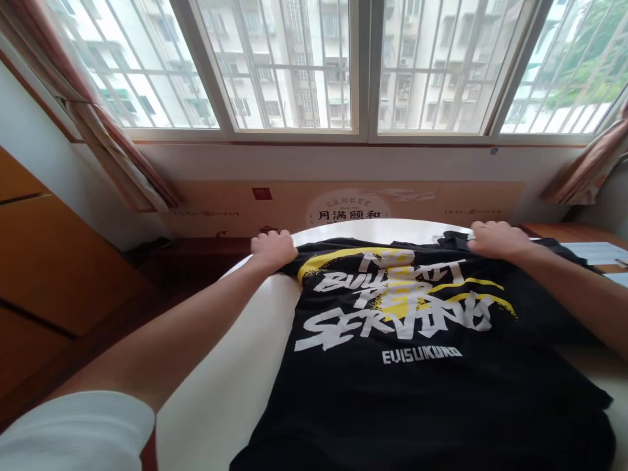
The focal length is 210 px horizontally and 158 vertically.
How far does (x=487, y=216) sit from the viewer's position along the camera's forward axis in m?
1.31

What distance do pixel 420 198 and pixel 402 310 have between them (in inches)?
47.49

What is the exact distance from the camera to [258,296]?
0.42 metres

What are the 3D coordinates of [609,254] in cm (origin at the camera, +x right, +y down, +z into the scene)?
(131.3, 11.4, 65.9)

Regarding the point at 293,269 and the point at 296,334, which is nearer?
the point at 296,334

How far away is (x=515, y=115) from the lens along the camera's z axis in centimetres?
127.5

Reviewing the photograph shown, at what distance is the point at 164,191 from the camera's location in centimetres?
143.4

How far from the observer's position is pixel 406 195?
1.29 metres

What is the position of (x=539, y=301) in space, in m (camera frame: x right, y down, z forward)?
(0.338, 0.133, 0.246)

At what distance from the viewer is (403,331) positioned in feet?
0.97

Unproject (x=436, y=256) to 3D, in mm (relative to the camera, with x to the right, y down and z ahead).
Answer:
(264, 61, 405)

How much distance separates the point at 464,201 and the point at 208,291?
1541mm

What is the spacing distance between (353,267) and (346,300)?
0.11 metres

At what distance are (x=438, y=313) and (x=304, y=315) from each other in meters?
0.23

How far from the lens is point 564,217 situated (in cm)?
109.5

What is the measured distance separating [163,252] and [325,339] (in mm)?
1760

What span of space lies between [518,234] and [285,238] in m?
0.43

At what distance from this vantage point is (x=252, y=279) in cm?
34.4

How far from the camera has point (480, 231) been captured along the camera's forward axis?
0.33 metres
